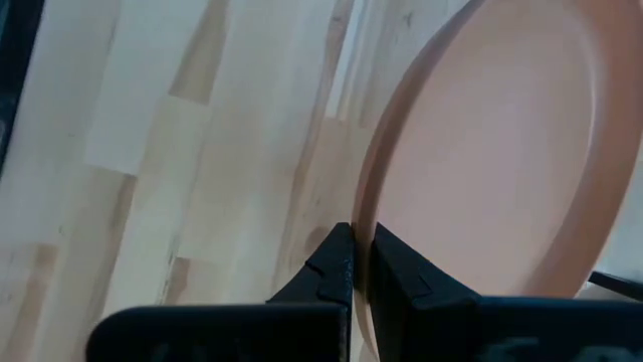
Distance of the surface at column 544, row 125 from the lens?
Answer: 146 millimeters
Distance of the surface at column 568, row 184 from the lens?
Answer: 169 millimeters
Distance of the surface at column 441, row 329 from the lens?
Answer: 49 millimeters
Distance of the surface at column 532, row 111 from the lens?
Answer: 140 millimeters
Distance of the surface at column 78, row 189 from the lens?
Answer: 256 millimeters
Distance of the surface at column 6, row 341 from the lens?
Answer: 253 millimeters
